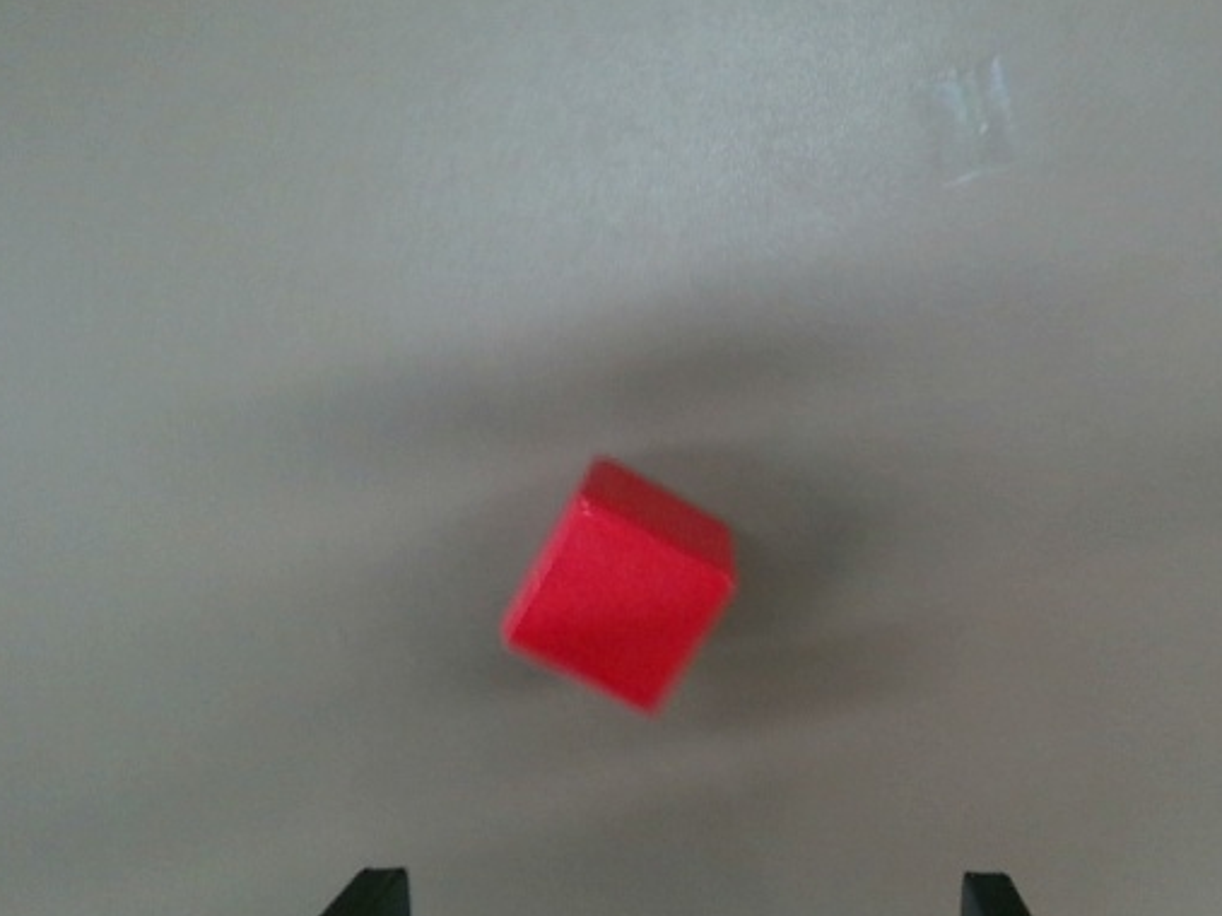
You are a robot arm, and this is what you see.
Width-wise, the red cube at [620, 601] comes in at 2 inches.
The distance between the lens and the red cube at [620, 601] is 10 inches.
